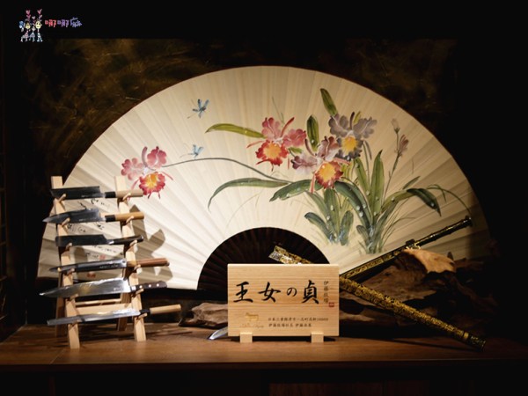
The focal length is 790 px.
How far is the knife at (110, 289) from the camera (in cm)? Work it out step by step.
Opposite edges: (40, 293), (166, 283)
Actual size parallel to the image plane ~ 36.9 cm
Size in the image = sqrt((166 - 40)**2 + (293 - 283)**2) = 126 px
Distance from the camera = focal length * actual size / size in the image = 790 * 36.9 / 126 = 231.4 cm
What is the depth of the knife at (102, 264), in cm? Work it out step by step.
Opposite edges: (49, 269), (168, 261)
Actual size parallel to the image plane ~ 35.3 cm
Size in the image = sqrt((168 - 49)**2 + (269 - 261)**2) = 119 px
Distance from the camera = focal length * actual size / size in the image = 790 * 35.3 / 119 = 234.3 cm
